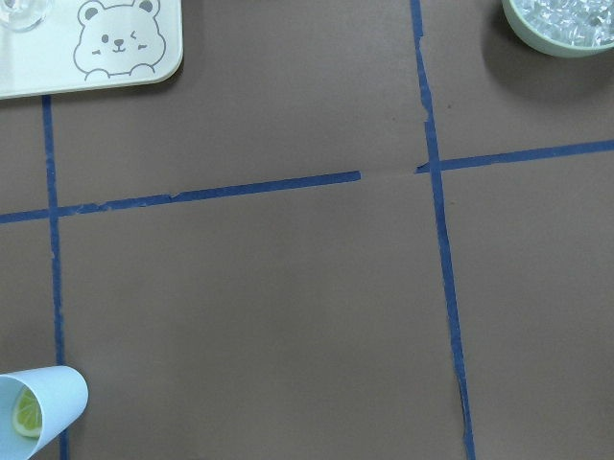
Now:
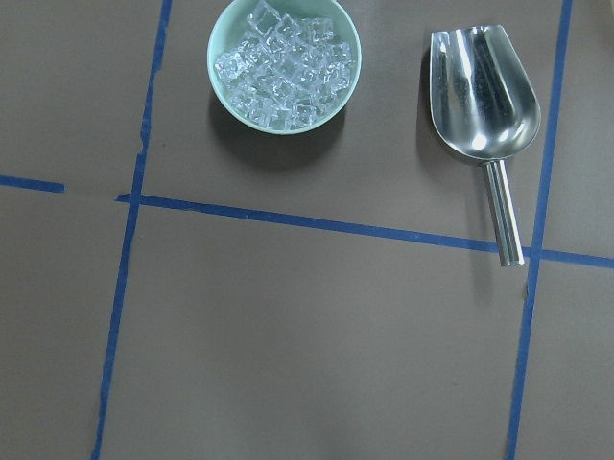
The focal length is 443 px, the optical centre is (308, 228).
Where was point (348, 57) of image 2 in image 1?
out of view
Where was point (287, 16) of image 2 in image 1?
out of view
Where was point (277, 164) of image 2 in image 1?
[572, 93]
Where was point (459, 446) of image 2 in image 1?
out of view
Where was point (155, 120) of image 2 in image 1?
[433, 84]
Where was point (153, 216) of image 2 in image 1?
[459, 178]
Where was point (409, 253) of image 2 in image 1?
out of view
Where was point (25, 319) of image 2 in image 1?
[356, 314]
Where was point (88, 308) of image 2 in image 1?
[418, 286]
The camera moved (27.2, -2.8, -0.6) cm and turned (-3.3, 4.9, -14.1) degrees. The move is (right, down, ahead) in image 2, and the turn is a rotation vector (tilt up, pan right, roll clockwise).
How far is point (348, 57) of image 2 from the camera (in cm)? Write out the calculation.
Match in image 1: out of view, so can't triangulate
Estimated depth ≈ 40.2 cm
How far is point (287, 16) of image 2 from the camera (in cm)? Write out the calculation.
Match in image 1: out of view, so can't triangulate
Estimated depth ≈ 40.9 cm
